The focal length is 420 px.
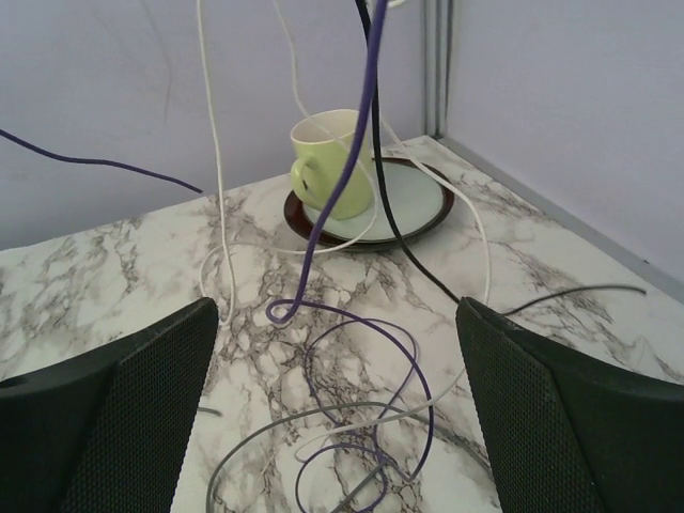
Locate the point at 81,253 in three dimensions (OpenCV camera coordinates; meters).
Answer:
(-0.344, -0.006, 0.545)

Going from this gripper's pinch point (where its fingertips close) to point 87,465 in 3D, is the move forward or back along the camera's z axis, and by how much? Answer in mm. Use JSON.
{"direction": "back", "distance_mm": 76}

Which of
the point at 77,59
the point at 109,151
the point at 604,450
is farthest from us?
the point at 109,151

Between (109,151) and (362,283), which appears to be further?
(109,151)

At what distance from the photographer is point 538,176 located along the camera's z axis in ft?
1.80

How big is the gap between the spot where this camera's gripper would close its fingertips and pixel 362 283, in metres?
0.28

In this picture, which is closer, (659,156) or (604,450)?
(604,450)

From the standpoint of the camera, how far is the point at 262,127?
0.64 m

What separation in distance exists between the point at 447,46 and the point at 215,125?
1.241 feet

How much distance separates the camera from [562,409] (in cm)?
7.8

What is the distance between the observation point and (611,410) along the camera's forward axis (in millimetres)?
64

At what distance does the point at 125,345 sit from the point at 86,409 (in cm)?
2.7

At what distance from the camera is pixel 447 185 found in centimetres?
49.1

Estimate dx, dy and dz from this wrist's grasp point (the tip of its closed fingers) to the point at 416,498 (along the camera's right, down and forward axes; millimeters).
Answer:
(51, 133, 112)

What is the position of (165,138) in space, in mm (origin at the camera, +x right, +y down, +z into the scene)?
(-257, -173, 600)

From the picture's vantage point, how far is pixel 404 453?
0.935 feet

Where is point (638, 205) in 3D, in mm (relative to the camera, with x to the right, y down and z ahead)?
(298, -53, 420)

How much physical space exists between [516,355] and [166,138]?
61.5 cm

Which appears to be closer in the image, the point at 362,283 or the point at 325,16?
the point at 362,283

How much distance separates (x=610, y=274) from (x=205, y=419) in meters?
0.38

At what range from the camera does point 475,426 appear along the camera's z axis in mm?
293

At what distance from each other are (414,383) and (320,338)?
0.09 m

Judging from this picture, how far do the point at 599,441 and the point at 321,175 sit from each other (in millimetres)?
394

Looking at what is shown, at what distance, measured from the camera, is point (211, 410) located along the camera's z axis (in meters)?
0.33

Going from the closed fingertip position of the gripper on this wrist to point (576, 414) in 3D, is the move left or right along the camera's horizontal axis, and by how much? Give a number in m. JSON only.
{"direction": "right", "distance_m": 0.047}

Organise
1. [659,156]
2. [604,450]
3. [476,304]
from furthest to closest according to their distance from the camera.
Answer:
[659,156] → [476,304] → [604,450]

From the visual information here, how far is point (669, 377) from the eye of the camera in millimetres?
302
